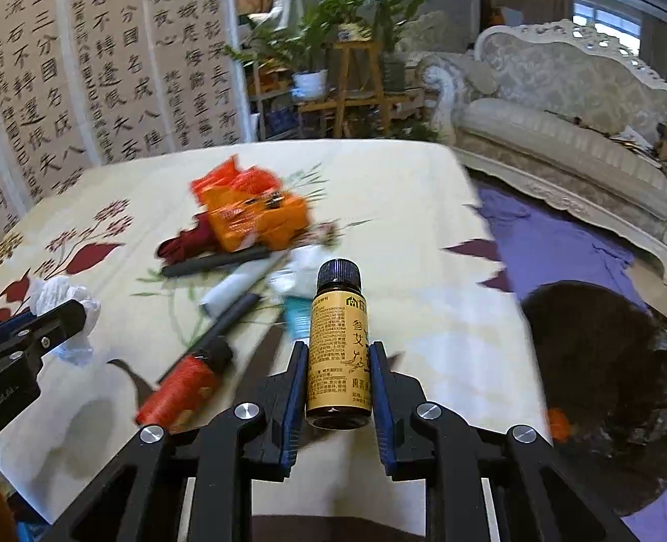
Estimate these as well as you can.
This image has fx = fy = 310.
For this photo, is the spot at 343,455 or the spot at 222,380 closer to the camera? -> spot at 343,455
For this photo, is the black stick at pixel 216,262 or the purple sheet at pixel 542,236 closer to the camera? -> black stick
For this photo, is the small brown bottle at pixel 338,347 or the orange wrapper at pixel 251,211 closer to the camera? -> small brown bottle
For this photo, is the spot at 567,207 or the spot at 183,393 closer to the camera? -> spot at 183,393
For this photo, is the spot at 266,42 or the spot at 271,495 closer to the camera? -> spot at 271,495
Can you tell how far the spot at 492,76 is from the camera? [inches] No need to be exact. Digits only. -> 63
